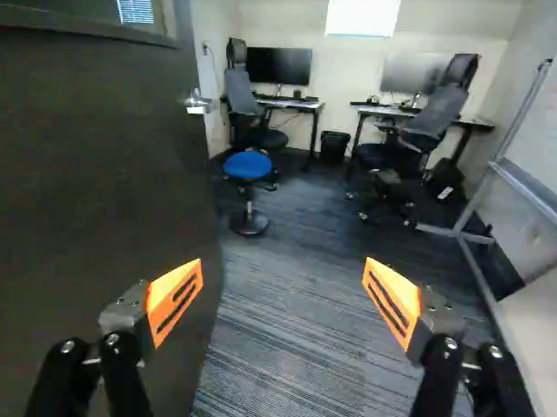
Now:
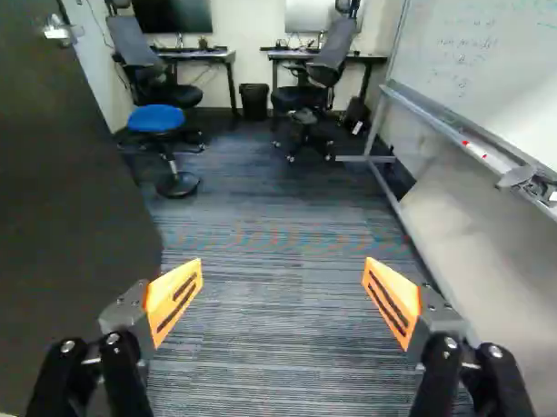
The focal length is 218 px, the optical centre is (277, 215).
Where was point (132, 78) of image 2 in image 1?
[233, 121]
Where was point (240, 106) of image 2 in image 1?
[318, 150]
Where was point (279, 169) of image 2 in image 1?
[349, 225]
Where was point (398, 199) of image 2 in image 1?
[496, 298]
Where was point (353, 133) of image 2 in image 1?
[439, 197]
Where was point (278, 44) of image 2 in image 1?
[369, 100]
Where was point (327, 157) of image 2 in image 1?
[405, 222]
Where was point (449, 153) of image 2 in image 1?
out of view
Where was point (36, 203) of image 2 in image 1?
[145, 268]
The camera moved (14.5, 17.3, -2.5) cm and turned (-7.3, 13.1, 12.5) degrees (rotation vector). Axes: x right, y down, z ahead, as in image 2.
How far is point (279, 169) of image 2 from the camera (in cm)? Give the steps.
Match in image 1: (349, 225)
Lens distortion: small
With the camera's turn undone = (349, 225) rotated by (7.3, -13.1, -12.5) degrees = (295, 188)
Disparity in y = 188 - 169 = 19 px
Pixels from centre = 188 - 215 = -27 px
Depth = (focal length × move down - pixels from centre × move ahead) / disparity = (218 × 17.3 - (-27) × (-2.5)) / 19 = (3771.4 - 67.5) / 19 = 3703.9 / 19 = 194.9 cm
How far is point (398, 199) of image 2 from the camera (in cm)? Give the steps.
Match in image 1: (496, 298)
Lens distortion: too large to triangulate
Depth ≈ 163.4 cm
